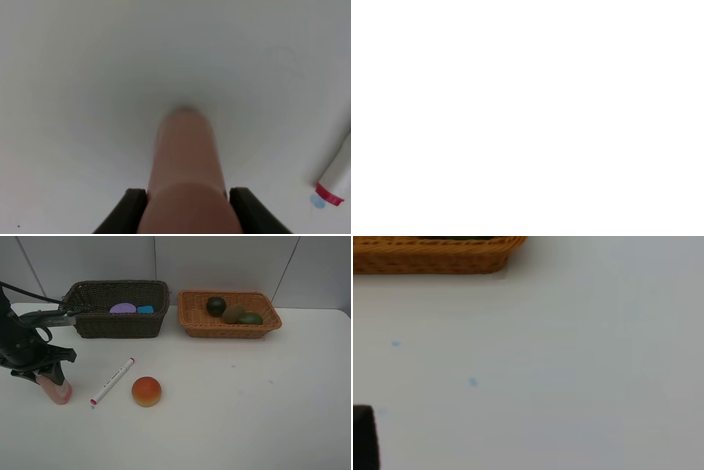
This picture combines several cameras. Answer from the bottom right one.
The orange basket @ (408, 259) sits 17.1in from the gripper's fingertips.
